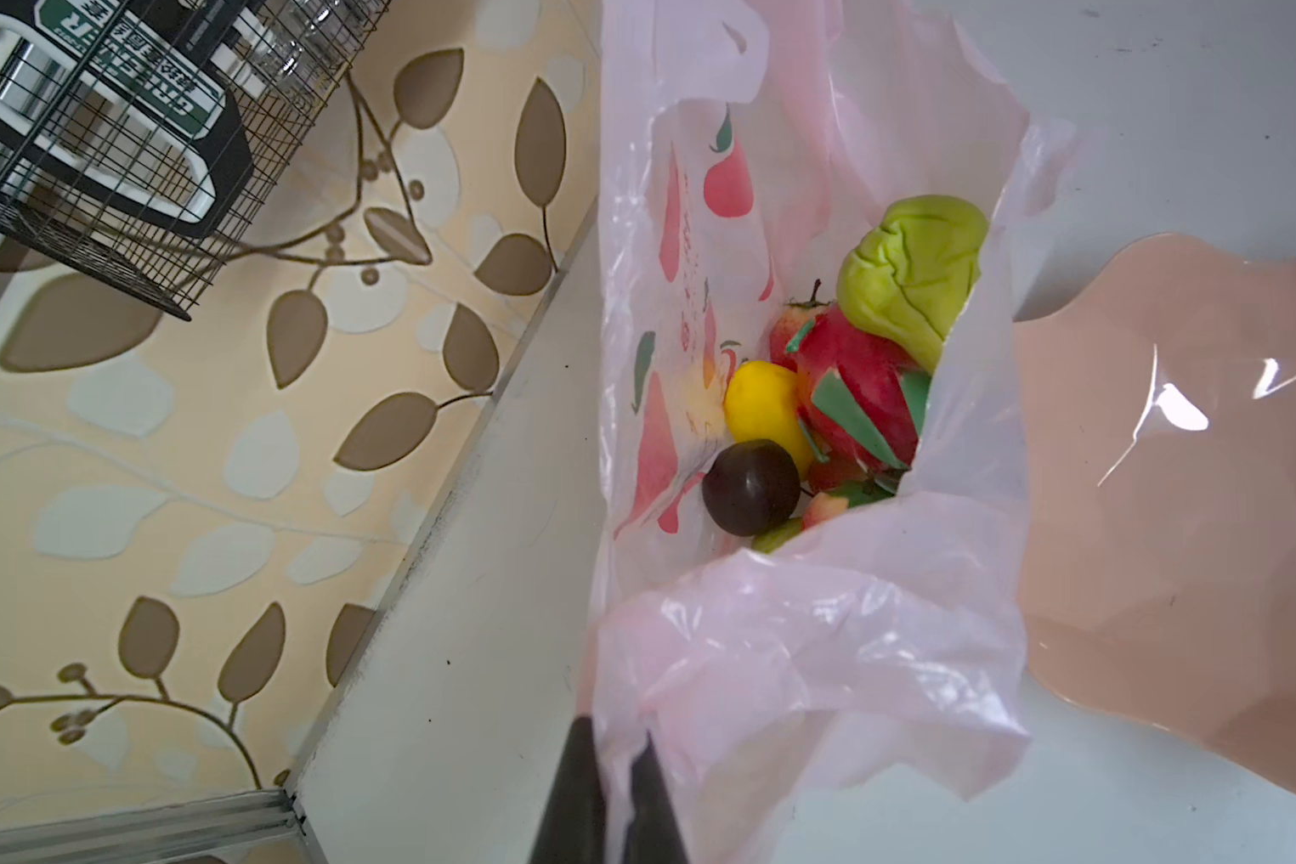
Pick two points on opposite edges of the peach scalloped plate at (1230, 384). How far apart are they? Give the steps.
Physical size ≈ 26.1 cm
Edge pixels: (1223, 252), (1223, 755)
Apparent size = 755 - 252 = 503 px
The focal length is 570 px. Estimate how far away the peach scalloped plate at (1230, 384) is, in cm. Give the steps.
Depth = focal length * physical size / apparent size = 570 * 26.1 / 503 = 29.6 cm
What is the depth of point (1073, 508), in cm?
34.0
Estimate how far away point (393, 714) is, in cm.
59.1
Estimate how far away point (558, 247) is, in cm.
67.8
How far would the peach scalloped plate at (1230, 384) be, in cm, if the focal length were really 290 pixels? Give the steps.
Depth = focal length * physical size / apparent size = 290 * 26.1 / 503 = 15.0 cm
